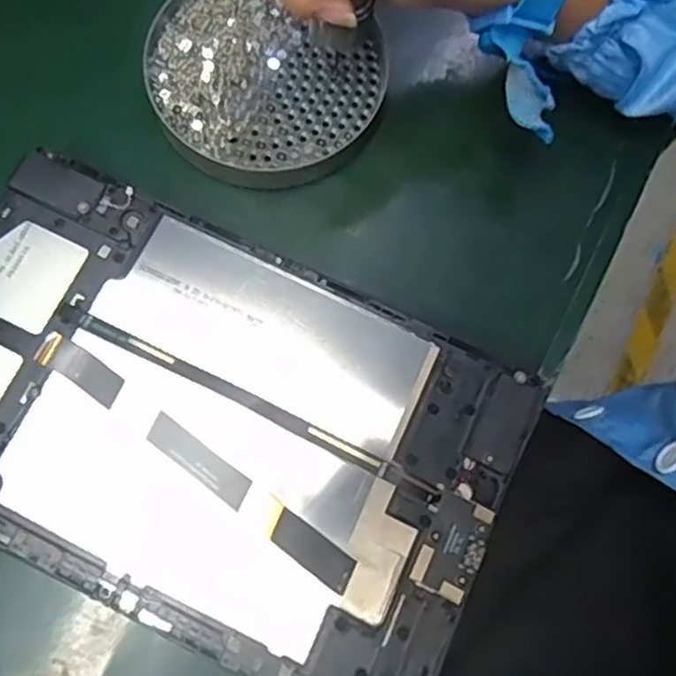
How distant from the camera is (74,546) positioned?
259 millimetres

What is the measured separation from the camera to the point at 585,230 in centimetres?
33.5

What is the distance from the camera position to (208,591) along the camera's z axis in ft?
0.853

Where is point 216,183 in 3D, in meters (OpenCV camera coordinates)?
(-0.058, -0.074, 0.321)

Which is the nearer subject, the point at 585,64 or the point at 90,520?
the point at 90,520

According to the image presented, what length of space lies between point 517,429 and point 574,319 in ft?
0.241

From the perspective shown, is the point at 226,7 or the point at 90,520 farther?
the point at 226,7

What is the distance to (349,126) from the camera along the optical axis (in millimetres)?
322

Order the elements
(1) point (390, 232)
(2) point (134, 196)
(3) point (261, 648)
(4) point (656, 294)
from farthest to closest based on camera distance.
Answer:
(4) point (656, 294), (1) point (390, 232), (2) point (134, 196), (3) point (261, 648)

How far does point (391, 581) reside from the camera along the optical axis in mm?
266

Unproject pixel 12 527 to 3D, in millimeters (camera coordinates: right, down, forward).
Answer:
(-122, 71, 255)

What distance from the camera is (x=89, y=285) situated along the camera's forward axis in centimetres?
28.0

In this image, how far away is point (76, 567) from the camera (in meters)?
0.256

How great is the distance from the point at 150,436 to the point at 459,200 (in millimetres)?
177

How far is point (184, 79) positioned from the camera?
0.317m

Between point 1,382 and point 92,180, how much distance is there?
0.092 metres

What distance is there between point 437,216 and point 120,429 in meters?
0.171

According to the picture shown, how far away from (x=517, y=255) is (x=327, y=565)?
0.164 m

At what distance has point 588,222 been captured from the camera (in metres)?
0.336

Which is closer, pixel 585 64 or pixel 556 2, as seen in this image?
pixel 556 2

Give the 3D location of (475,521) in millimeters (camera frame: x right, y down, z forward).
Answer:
(52, 69, 273)

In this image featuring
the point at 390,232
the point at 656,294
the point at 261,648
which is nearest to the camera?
the point at 261,648

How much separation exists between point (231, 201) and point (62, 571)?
17.2 cm
